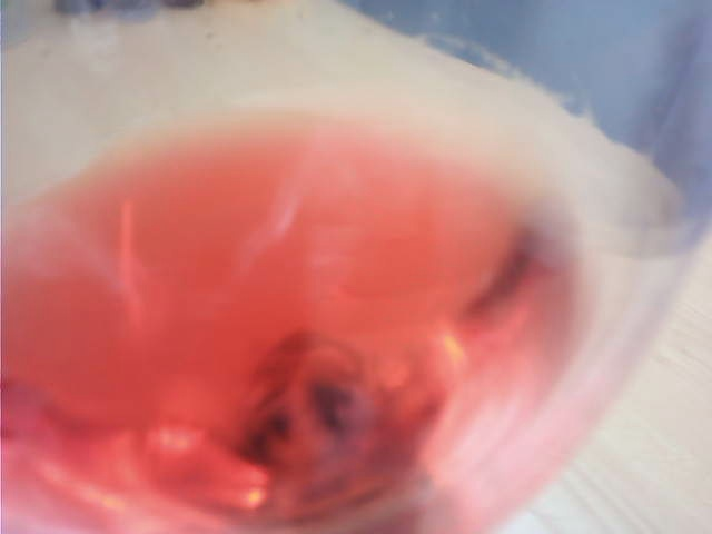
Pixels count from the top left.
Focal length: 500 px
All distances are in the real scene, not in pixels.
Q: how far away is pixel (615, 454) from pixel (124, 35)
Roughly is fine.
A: Roughly 67 centimetres.
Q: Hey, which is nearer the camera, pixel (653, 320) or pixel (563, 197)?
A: Pixel (653, 320), it seems.
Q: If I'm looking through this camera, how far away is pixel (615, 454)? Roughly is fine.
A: It's about 29 centimetres away.
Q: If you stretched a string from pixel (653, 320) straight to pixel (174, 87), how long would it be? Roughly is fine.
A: 50 centimetres or so.
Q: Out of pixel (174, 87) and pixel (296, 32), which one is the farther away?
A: Pixel (296, 32), it's more distant.
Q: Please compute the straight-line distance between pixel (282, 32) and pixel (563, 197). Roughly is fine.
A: approx 45 centimetres
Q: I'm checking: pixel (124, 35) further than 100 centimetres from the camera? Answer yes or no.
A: no
